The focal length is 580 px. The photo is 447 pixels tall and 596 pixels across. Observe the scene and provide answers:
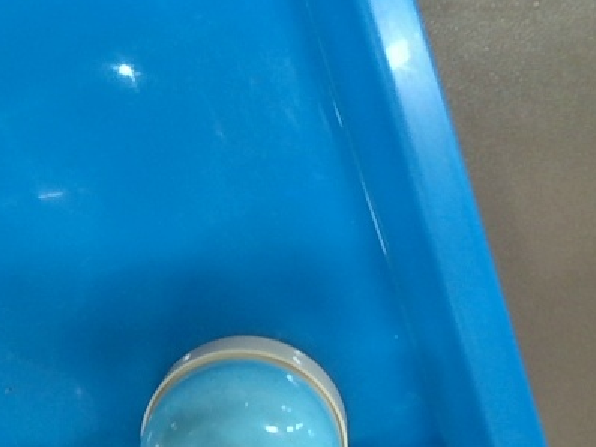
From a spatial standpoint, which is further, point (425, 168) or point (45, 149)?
point (45, 149)

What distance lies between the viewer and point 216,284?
182 millimetres

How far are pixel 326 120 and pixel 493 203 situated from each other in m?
0.057

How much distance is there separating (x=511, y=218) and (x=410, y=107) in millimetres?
57

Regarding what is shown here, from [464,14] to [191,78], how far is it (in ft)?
0.272

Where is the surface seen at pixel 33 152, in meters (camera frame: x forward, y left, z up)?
(0.180, 0.082, 0.022)

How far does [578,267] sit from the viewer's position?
0.180 metres

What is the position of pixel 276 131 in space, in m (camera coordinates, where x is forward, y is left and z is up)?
(0.177, 0.006, 0.027)

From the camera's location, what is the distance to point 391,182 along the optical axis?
160 mm

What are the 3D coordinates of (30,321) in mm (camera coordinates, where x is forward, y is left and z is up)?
(185, 87, -32)

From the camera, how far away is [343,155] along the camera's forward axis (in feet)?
0.578

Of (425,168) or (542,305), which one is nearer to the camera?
(425,168)

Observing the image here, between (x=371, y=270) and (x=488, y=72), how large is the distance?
0.069m

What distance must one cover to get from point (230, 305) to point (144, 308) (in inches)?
1.08

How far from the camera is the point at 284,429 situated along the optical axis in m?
0.152

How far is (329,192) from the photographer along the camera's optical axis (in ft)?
0.582

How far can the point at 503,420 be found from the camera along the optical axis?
0.498 feet

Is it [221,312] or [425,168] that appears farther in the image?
[221,312]

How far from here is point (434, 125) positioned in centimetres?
14.6

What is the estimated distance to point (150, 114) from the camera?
178 mm

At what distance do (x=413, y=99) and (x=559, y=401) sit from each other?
111 millimetres
